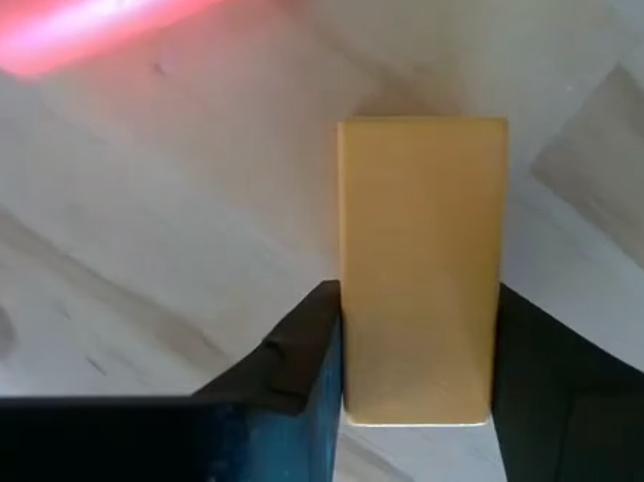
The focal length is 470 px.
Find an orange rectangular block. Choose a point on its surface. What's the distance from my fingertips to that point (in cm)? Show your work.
Where the fingertips would meet: at (413, 307), depth ≈ 11.0 cm
Orange rectangular block: at (423, 267), depth ≈ 8.4 cm
Ahead = object depth − fingertip depth = 8.4 − 11.0 = -2.6 cm
Right of the fingertips ≈ -0.1 cm
Down from the fingertips ≈ -1.1 cm
Total distance = √(ahead² + right² + down²) = √((-2.6)² + (-0.1)² + (-1.1)²) = 2.8 cm
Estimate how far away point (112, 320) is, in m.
0.12
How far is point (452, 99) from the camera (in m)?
0.11
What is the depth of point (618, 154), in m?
0.11
